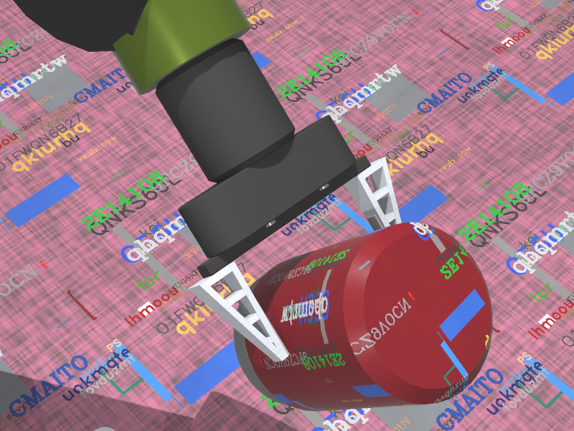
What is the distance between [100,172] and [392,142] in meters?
0.267

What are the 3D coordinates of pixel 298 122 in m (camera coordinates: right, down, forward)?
(0.011, -0.087, 0.985)

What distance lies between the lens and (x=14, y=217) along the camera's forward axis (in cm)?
91.4

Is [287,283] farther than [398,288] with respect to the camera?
Yes

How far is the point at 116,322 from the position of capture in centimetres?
85.2

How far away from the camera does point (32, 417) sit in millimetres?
800

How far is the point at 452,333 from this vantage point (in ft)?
1.460

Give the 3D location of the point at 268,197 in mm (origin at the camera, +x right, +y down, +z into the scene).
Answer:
(-8, -8, 465)

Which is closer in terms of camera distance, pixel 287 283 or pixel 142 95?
pixel 287 283

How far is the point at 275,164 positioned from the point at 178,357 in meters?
0.395

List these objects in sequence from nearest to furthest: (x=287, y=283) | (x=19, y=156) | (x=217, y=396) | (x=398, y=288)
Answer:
1. (x=398, y=288)
2. (x=287, y=283)
3. (x=217, y=396)
4. (x=19, y=156)

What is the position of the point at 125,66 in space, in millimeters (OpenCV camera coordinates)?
(-72, -66, 468)

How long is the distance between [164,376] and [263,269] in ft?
0.415

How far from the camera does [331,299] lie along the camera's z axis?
43.8 cm

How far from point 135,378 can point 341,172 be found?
392 mm

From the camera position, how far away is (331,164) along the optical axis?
484 mm

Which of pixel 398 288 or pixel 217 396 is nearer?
pixel 398 288

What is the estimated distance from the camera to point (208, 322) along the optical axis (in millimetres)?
853

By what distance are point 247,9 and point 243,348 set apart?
2.056 ft

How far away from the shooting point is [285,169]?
0.472 m

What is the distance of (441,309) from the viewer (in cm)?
44.5

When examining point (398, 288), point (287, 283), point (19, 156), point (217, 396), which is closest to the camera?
point (398, 288)

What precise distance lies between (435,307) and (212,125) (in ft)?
0.406
